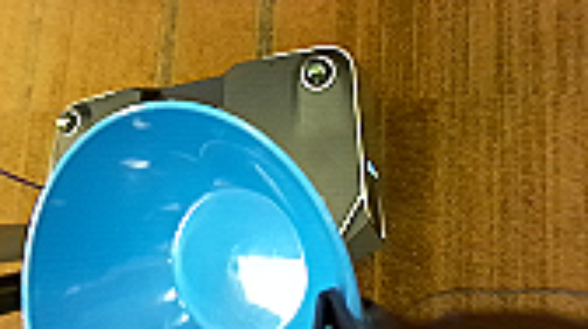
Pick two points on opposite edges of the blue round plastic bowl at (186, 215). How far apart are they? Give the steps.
True size ≈ 15.3 cm
Edge pixels: (33, 215), (327, 215)
Size in the image = 327 - 33 = 294 px
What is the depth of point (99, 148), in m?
0.161
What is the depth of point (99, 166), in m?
0.166
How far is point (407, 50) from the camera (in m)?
0.719
